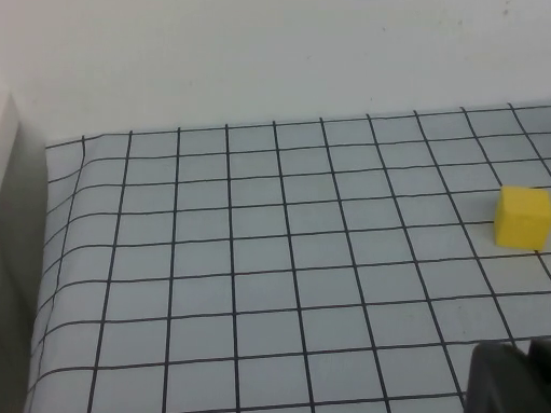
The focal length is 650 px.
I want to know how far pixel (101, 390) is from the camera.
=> The camera sees pixel (101, 390) at a depth of 0.485 m.
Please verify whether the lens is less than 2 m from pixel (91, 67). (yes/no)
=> yes
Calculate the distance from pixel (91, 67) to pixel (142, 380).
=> Between pixel (91, 67) and pixel (142, 380), the distance is 0.373 m.
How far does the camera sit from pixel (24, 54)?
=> Along the camera's viewing axis, pixel (24, 54) is 0.700 m out.
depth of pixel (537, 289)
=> Pixel (537, 289) has a depth from the camera of 0.557 m.
